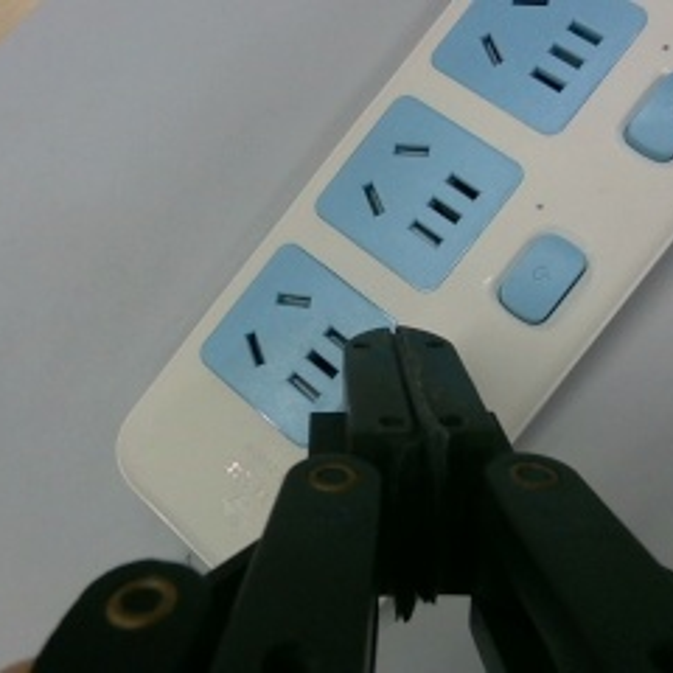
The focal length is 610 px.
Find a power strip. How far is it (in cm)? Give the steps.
Location: (517, 178)
Edge pixels: (331, 153), (581, 352)
Apparent size = sqrt((581 - 331)^2 + (352 - 153)^2) = 320 px
True size ≈ 7.0 cm
Depth = focal length * true size / apparent size = 610 * 7.0 / 320 = 13.3 cm
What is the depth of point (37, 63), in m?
0.202
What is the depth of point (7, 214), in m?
0.195
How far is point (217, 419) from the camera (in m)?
0.136
